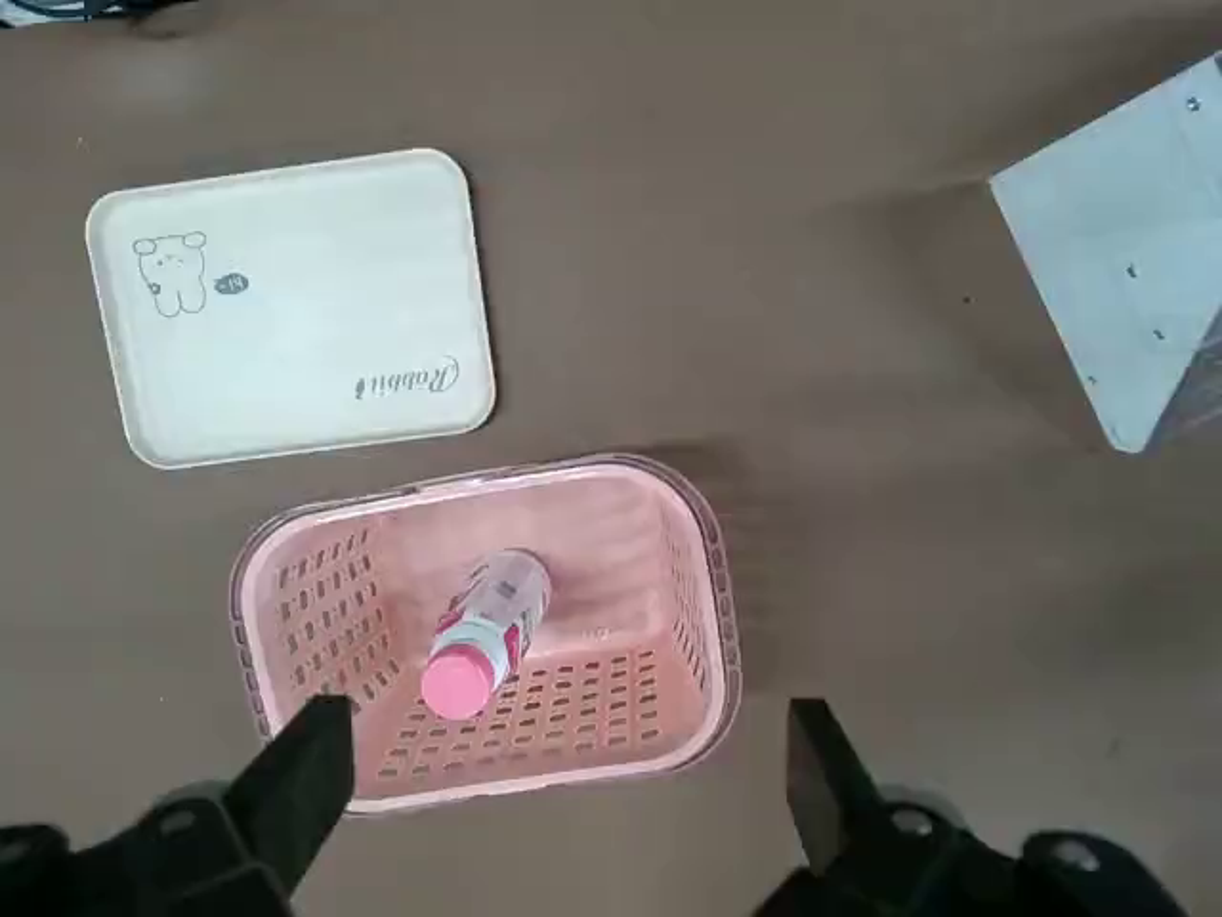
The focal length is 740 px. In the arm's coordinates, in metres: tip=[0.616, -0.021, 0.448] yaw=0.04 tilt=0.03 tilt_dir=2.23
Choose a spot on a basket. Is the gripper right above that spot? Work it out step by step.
Basket: pixel (697, 593)
Where the gripper would land: (624, 476)
Offset right in the image ≈ 0.047 m
Offset up in the image ≈ -0.052 m
Image right, in the arm's axes = (cos(yaw), sin(yaw)) = (cos(0.04), sin(0.04)) = (0.999, 0.040)
Image up, in the arm's axes = (-sin(yaw), cos(yaw)) = (-0.040, 0.999)
Move = offset right · image right + offset up · image up = 0.047 · (0.999, 0.040) + (-0.052) · (-0.040, 0.999) = (0.049, -0.050) m
New position = tip + move = (0.616, -0.021) + (0.049, -0.050) = (0.665, -0.071) m
Distance to move = √(0.049² + (-0.050)²) = 0.070 m
Lined up (within 0.02 m)? 0.070 ≥ 0.02, so no
